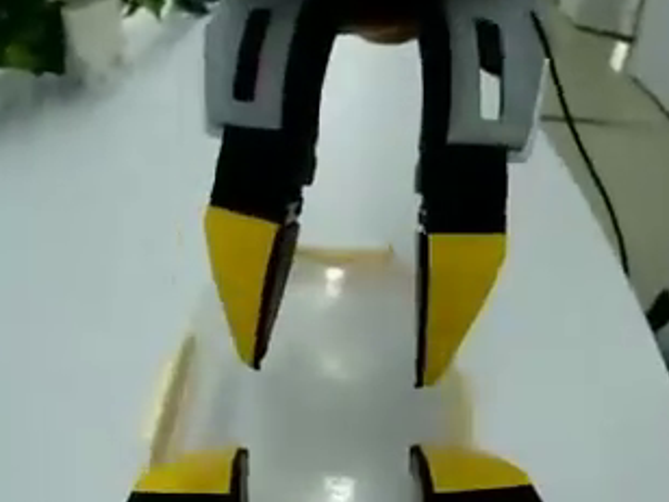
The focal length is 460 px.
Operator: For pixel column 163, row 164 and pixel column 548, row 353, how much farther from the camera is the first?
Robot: ~4.9 inches
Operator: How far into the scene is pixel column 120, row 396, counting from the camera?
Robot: ~9.0 inches
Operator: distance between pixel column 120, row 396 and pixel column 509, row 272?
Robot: ~10.0 inches
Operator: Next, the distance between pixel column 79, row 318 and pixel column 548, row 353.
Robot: ~11.5 inches
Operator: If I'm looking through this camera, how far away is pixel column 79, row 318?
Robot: ~10.4 inches
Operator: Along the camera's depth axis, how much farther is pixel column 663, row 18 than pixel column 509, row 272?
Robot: ~69.0 inches
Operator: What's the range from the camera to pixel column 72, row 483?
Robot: ~7.5 inches
